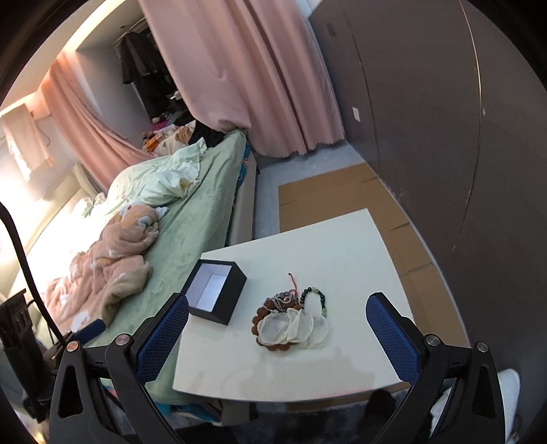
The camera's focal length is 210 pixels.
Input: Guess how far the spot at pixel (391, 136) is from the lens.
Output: 80.4 centimeters
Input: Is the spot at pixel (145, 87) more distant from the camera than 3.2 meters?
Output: no
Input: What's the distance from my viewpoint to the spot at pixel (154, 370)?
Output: 6.3 centimeters
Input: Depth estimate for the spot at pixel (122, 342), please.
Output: 5.9 centimeters
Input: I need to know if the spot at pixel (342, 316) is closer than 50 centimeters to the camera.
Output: yes
